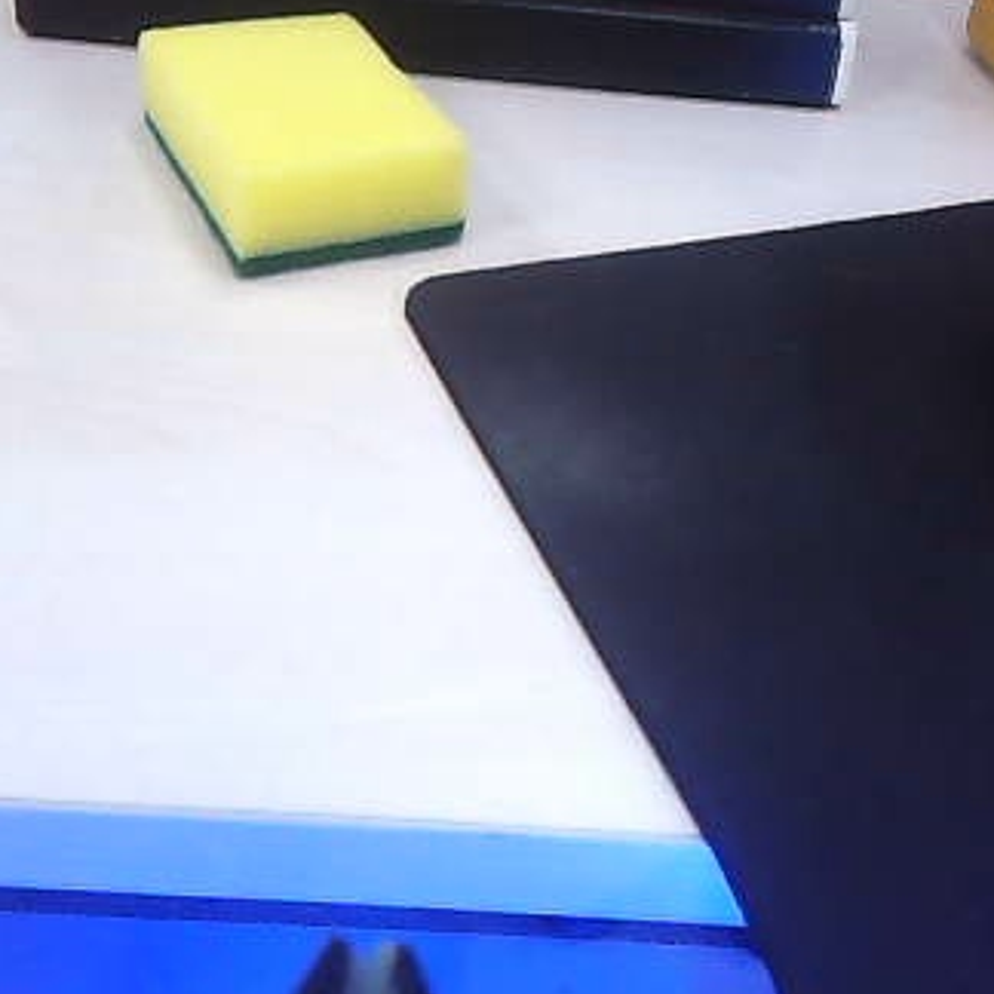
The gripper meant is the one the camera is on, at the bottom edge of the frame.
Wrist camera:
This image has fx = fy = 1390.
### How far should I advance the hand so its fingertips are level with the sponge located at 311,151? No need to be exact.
Looks like 12 in.

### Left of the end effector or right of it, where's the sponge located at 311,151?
Pretty sure it's left.

